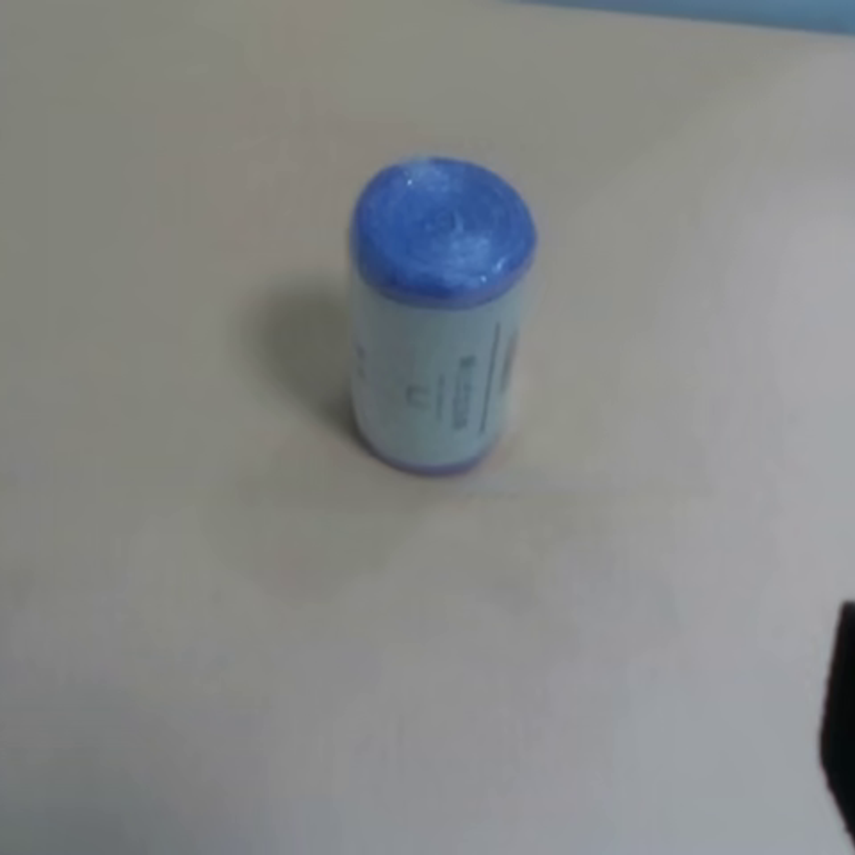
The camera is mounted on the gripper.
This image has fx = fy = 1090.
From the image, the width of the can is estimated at 5.8 cm.
